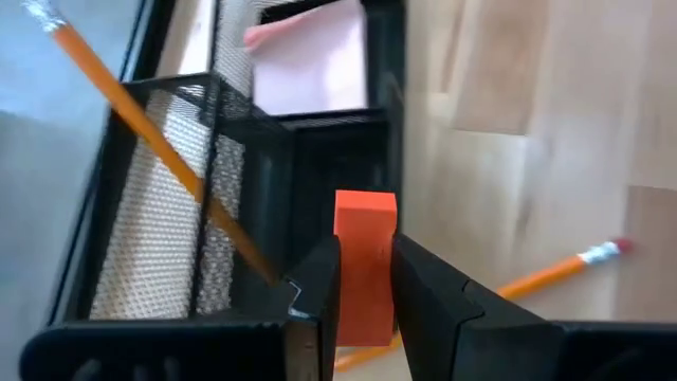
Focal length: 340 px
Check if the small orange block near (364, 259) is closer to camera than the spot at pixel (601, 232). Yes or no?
Yes
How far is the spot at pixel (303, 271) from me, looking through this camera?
7.7 centimeters
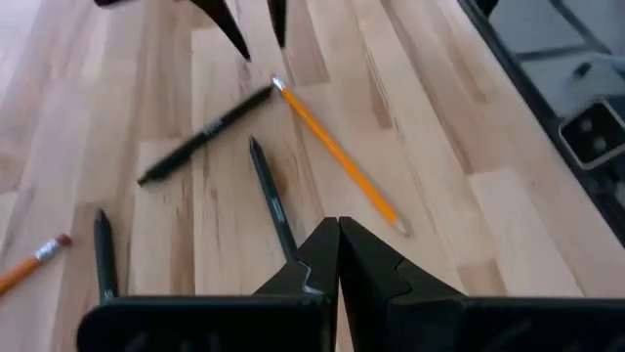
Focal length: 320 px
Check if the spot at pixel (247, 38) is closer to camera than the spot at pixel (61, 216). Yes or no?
No
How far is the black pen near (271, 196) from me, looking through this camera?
23.9 centimeters
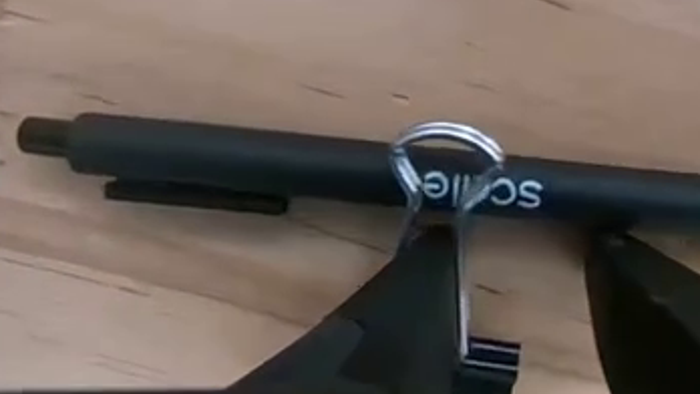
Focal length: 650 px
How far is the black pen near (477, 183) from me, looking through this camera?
9.8 centimeters
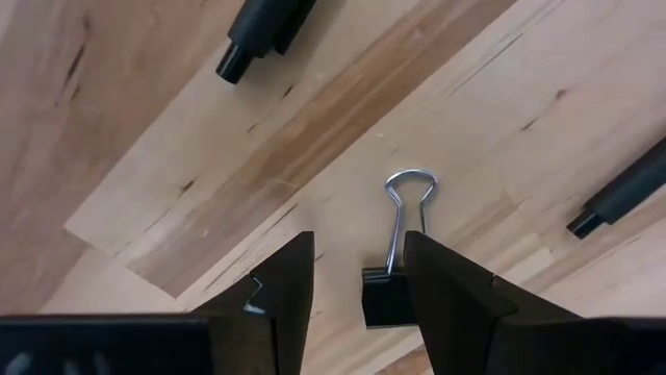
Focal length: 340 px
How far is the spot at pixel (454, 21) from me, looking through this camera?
8.8 centimeters
